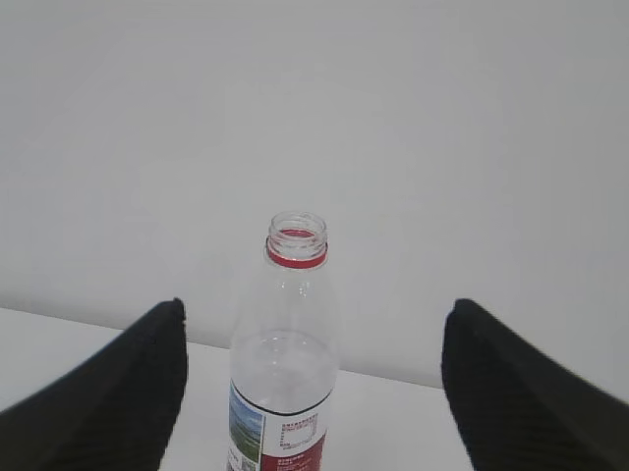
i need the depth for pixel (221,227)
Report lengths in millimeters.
Around 423 millimeters.

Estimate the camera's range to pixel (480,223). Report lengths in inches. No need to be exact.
Around 15 inches.

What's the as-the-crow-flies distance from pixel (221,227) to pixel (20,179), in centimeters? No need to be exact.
Around 18 centimeters.

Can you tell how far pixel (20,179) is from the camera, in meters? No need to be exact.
Around 0.42 meters.

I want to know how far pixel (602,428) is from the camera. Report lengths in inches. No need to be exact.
Around 3 inches.

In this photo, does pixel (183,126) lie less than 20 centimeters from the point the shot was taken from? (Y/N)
N.

